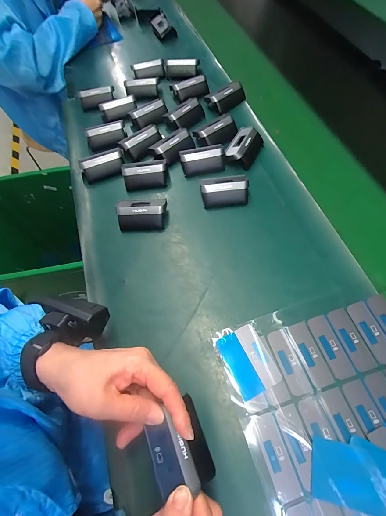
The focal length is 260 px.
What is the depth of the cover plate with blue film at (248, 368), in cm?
30.3
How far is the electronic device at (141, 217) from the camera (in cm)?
39.6
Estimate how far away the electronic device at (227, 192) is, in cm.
40.5
